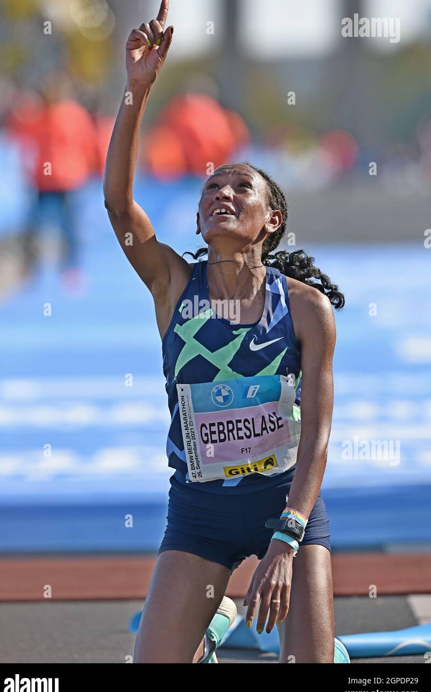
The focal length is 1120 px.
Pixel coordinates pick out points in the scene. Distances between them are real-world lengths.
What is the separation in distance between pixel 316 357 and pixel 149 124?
194 feet

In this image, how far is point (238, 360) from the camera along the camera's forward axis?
3202 mm

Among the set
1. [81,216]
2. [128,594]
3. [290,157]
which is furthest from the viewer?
[290,157]

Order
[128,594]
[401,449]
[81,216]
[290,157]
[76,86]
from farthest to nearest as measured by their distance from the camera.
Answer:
[290,157] → [76,86] → [81,216] → [401,449] → [128,594]

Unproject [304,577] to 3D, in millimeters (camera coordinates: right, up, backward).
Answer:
(246, -640, -3095)

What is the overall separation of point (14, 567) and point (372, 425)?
3.35 m

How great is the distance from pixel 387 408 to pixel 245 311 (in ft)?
16.8

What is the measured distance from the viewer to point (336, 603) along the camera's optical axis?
460 cm

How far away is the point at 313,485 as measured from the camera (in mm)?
3081

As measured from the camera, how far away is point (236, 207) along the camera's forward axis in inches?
128

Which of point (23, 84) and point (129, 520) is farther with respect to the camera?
point (23, 84)

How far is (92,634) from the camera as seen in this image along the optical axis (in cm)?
429

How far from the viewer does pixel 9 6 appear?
64.3 ft

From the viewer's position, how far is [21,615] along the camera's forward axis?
4507 millimetres

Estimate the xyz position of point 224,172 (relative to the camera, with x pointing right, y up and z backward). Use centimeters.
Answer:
(3, 52, -333)

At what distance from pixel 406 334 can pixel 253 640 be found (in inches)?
304

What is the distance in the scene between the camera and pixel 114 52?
41.4 meters

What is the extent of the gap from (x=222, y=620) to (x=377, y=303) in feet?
33.8

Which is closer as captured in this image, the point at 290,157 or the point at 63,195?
the point at 63,195

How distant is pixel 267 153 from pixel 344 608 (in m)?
51.6

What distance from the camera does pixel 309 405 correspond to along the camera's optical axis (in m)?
3.14

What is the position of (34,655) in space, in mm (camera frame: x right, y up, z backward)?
(-657, -1126, -4067)

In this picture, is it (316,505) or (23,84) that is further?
(23,84)
